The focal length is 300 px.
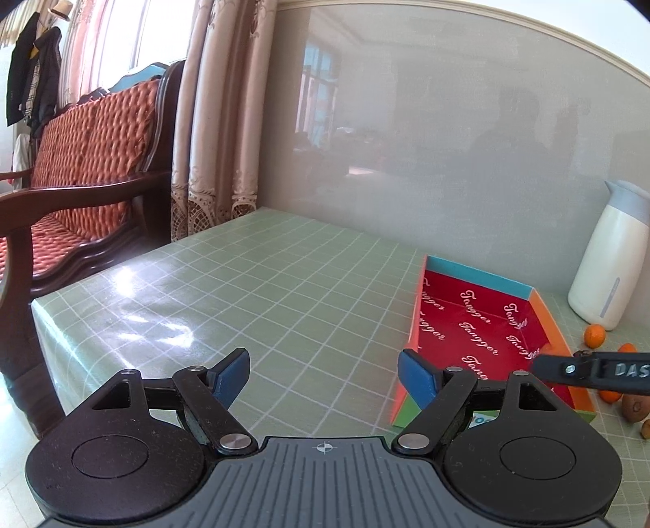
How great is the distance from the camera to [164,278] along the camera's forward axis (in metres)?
0.34

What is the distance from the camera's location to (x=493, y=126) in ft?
1.52

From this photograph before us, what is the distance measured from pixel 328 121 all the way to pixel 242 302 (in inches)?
18.61

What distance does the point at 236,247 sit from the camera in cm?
45.7

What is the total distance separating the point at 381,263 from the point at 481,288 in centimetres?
16.8

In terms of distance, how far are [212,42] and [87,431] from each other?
72.0 centimetres

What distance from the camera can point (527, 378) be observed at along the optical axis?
82 mm

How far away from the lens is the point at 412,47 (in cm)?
46.5

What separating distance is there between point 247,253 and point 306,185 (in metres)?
0.30

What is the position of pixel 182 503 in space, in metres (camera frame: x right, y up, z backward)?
(-0.026, -0.040, -0.040)

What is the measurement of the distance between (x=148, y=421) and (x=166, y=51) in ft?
4.25

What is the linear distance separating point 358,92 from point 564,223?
508 millimetres

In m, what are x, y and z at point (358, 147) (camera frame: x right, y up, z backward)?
(0.074, 0.282, -0.596)

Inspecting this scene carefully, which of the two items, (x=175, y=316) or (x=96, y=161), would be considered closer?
(x=175, y=316)

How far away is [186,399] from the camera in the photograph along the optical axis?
0.07m

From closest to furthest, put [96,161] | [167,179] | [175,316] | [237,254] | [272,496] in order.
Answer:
[272,496], [175,316], [237,254], [167,179], [96,161]

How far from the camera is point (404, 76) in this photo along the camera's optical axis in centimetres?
49.9

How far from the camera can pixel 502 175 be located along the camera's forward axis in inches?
19.36

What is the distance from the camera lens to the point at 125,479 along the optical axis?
4.0 cm

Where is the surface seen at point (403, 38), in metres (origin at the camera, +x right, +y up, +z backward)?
(0.164, 0.501, -0.464)

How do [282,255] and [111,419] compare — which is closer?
[111,419]

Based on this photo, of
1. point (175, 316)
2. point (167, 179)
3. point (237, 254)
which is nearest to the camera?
point (175, 316)

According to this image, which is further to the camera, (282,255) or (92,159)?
(92,159)
